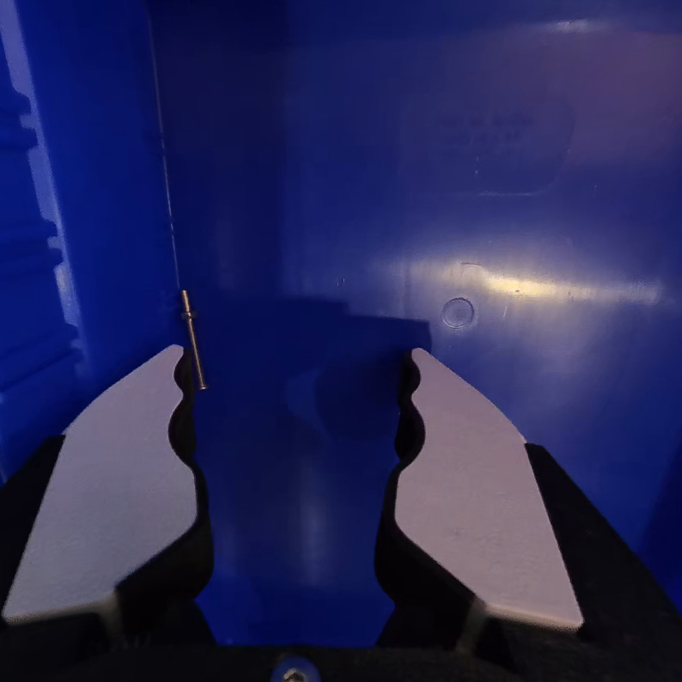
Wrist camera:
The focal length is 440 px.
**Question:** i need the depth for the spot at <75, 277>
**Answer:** 99 millimeters

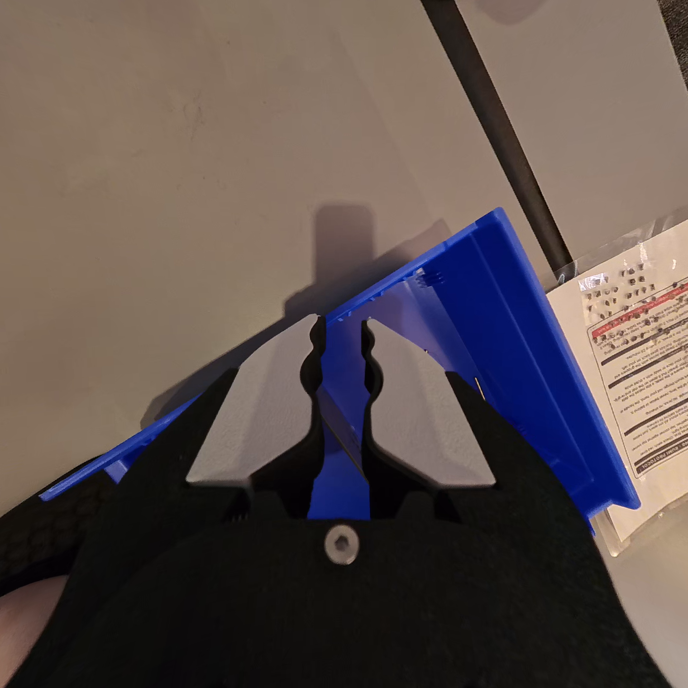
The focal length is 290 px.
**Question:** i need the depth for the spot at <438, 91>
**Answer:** 231 millimeters

